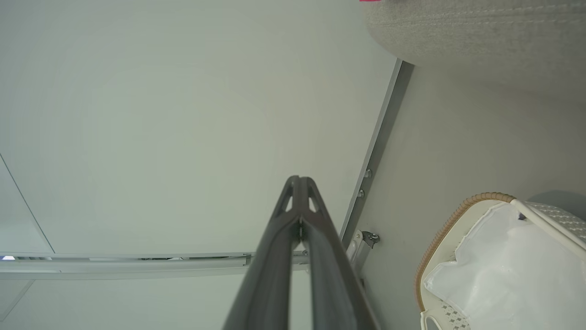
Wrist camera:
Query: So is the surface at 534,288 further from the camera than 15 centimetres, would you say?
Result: Yes
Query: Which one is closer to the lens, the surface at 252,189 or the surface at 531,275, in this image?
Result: The surface at 531,275
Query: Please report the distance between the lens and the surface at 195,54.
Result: Roughly 59.7 centimetres
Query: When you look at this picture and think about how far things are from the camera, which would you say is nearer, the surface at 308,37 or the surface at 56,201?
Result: The surface at 308,37
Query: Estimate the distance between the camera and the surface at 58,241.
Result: Roughly 81.6 centimetres
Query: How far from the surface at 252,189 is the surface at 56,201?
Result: Roughly 66.7 centimetres
